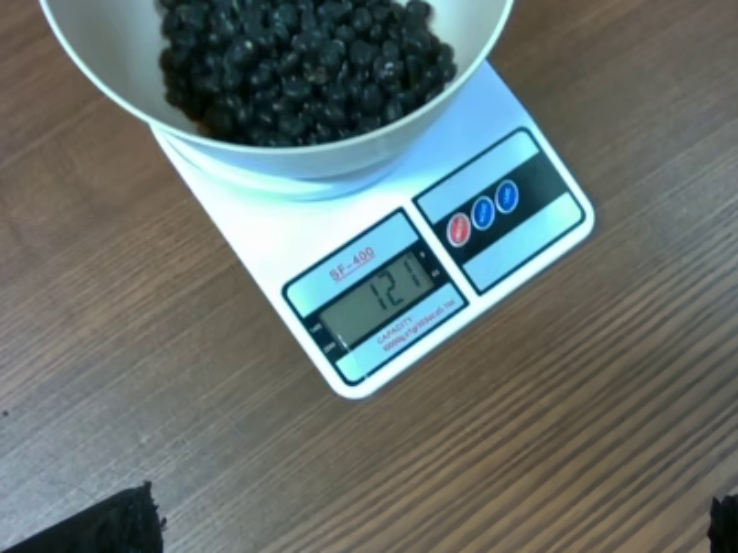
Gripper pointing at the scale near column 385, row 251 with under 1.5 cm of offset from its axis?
No.
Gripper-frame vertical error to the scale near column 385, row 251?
Down 2.2 cm.
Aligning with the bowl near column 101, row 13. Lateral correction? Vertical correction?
Left 12.9 cm and up 7.7 cm.
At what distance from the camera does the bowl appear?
Around 21.9 cm.
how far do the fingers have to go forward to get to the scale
Around 18.7 cm.
